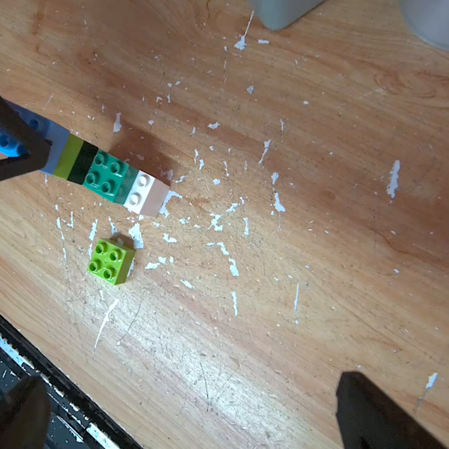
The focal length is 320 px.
Is the lime green studded cube more than 2cm in width? True or false? Answer: True.
